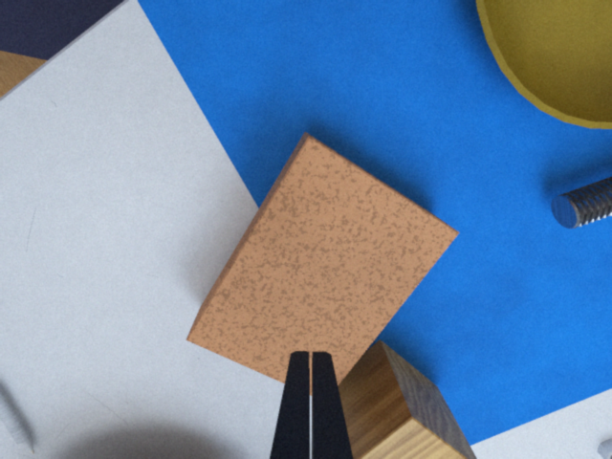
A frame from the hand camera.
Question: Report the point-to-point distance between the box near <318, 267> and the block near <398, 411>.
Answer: About 9 centimetres

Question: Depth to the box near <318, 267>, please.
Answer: About 17 centimetres

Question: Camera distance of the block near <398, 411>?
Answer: About 18 centimetres

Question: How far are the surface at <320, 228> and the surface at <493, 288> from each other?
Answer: About 13 centimetres

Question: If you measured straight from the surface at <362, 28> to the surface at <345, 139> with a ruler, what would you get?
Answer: About 5 centimetres

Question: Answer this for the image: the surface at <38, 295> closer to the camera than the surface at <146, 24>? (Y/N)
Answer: N

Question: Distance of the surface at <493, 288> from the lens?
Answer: About 22 centimetres

